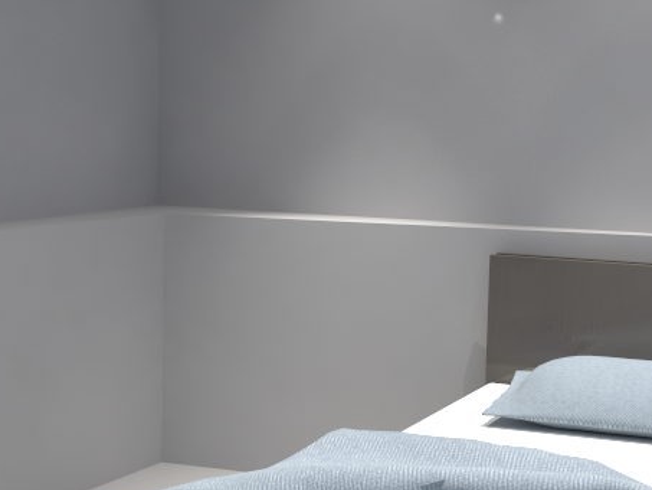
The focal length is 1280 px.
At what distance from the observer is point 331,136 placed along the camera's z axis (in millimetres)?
4588

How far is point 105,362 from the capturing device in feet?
14.5

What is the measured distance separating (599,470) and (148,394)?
2098 millimetres

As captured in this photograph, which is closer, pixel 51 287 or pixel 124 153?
pixel 51 287

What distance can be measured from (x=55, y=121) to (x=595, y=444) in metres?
2.15

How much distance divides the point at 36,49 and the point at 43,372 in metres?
1.07

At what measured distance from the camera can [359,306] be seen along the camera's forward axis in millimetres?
4385

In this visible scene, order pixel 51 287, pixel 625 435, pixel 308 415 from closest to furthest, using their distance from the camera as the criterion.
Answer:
pixel 625 435, pixel 51 287, pixel 308 415

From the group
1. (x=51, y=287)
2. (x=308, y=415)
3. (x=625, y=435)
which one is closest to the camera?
(x=625, y=435)

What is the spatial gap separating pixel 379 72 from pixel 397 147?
27cm

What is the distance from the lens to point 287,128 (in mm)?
4670

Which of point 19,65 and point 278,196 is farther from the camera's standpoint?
point 278,196

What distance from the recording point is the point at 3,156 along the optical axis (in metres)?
4.19

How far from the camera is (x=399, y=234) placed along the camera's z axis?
4.30m

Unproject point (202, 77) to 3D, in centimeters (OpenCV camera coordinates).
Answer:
(-47, -64, 482)

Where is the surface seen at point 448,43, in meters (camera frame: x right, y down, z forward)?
(0.42, -0.69, 4.35)

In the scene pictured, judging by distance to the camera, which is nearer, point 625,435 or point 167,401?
point 625,435

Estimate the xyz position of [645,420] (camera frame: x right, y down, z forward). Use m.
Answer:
(0.84, 0.46, 3.37)

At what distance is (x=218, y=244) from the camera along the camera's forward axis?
4.55 metres

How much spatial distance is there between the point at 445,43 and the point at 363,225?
686 millimetres

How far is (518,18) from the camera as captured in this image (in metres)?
4.22

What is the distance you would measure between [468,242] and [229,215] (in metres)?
0.89

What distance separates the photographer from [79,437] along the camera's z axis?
4325 millimetres
